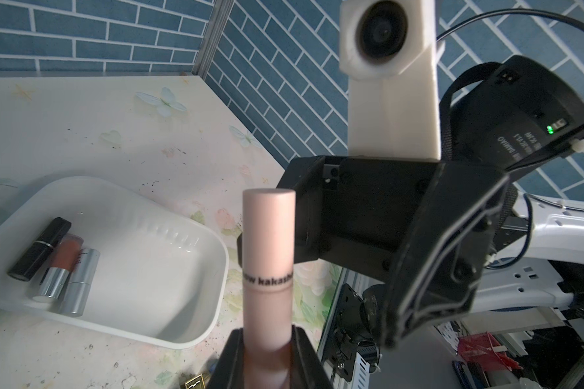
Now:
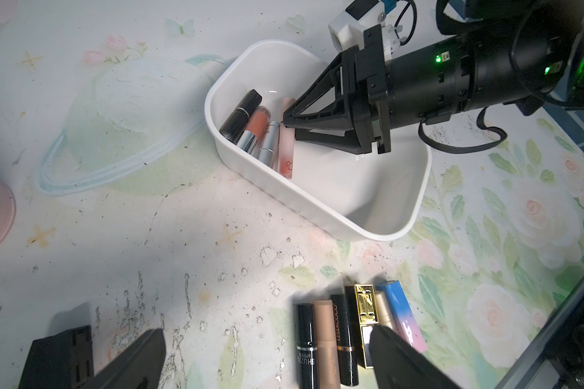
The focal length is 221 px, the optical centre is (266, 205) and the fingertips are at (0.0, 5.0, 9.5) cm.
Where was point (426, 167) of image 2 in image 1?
[225, 262]
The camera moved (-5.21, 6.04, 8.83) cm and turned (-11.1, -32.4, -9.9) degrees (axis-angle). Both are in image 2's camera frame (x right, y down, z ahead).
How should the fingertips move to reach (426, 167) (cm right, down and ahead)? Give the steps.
Match in image 1: (225, 262)
Lens distortion: small
With the camera's turn undone = (225, 262) rotated by (11.1, 32.4, 9.9) degrees = (348, 222)
Shift in x = 348 - 426 = -78 px
Pixels from centre = 348 - 266 = 82 px
Depth = (focal length * move right - pixels from centre * move ahead) / shift = (221 * (-5.21) - 82 * 8.83) / (-78) = (-1151.41 - 724.06) / (-78) = -1875.47 / (-78) = 24.0 cm
Right of the camera = (x - centre x) * depth / focal length = (426 - 266) * 24.0 / 221 = 17.4 cm
Down from the camera = (y - centre y) * depth / focal length = (167 - 205) * 24.0 / 221 = -4.1 cm
From the fingertips = (right, down, depth) - fingertips = (17.4, -4.1, 24.0) - (0.0, 5.0, 9.5) = (17.4, -9.1, 14.5) cm
Would the fingertips close on that exact spot? no
